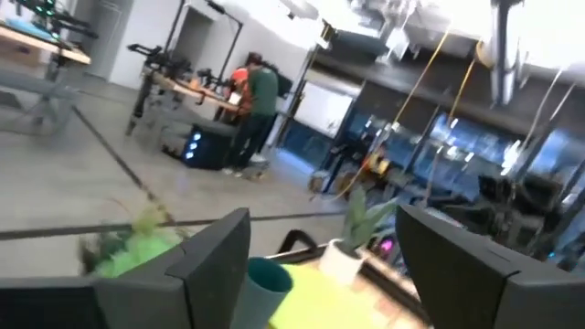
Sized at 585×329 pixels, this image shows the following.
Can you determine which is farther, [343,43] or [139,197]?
[343,43]

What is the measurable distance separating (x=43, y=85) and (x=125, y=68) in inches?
89.35

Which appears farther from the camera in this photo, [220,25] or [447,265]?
[220,25]

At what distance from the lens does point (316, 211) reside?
3575 millimetres

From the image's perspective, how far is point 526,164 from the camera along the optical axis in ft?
12.431

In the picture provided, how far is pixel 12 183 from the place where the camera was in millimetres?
1742

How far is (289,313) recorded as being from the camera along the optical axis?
1.735ft

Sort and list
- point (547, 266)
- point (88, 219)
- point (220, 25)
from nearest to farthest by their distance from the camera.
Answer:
point (547, 266)
point (88, 219)
point (220, 25)

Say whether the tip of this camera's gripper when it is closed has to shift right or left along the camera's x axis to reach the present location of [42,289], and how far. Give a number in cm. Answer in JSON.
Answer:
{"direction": "left", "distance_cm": 4.1}

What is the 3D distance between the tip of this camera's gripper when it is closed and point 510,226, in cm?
48.9

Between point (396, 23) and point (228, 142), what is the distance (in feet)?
9.348

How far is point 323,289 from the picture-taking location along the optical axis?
25.53 inches

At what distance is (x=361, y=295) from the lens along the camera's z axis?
0.703 metres

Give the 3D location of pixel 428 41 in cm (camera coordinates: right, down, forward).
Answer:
(192.1, -182.1, 425.0)

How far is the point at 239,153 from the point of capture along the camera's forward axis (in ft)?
10.927

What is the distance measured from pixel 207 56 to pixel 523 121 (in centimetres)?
446.1

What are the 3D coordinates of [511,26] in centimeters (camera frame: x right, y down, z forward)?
(218.2, -142.9, 295.7)

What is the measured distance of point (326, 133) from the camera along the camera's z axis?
4.821 m

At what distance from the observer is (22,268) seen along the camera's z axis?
126.2cm

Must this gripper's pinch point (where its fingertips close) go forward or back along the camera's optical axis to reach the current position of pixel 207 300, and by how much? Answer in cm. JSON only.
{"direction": "back", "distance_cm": 4.0}

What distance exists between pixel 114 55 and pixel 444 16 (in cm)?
449.0

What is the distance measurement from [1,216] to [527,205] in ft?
7.017

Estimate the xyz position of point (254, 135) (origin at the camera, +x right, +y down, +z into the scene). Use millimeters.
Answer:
(-454, -353, 3300)

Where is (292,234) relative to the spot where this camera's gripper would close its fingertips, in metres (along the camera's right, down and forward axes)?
(-0.019, 0.155, 0.663)

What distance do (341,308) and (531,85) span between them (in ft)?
15.059

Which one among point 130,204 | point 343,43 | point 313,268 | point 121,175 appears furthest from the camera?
point 343,43

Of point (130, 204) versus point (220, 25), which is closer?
point (130, 204)
